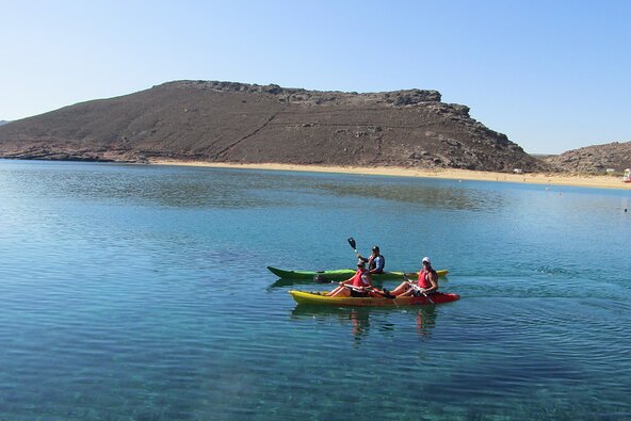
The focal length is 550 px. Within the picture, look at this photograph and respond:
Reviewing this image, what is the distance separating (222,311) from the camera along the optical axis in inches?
668

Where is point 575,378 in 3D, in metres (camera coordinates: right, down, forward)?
(5.96, 3.87, 12.55)

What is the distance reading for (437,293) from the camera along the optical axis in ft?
62.0

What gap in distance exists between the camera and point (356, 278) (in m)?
18.8

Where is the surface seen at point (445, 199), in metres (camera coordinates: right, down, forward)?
(14.56, -1.19, 62.00)

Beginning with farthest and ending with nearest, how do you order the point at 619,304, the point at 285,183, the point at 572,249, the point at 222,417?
the point at 285,183 > the point at 572,249 > the point at 619,304 > the point at 222,417

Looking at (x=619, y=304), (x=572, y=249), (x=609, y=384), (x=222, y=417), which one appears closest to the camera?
(x=222, y=417)

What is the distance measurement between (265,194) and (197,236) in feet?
95.1

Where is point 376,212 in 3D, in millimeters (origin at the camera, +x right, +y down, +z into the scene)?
(5111, 182, 46093)

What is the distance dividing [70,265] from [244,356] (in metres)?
12.3

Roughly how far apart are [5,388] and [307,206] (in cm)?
3800

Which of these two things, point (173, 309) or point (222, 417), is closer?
point (222, 417)

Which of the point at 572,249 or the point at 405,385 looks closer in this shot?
the point at 405,385

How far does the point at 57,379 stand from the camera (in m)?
11.6

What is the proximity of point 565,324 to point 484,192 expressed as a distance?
63.6m

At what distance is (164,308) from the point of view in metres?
17.1

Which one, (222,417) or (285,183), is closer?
(222,417)

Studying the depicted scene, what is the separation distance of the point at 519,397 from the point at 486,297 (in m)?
8.81

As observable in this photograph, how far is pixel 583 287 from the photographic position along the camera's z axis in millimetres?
22260

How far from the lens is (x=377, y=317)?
17.5 m

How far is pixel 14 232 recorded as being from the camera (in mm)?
29603

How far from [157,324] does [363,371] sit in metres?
6.19

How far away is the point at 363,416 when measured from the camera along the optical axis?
10.5 metres
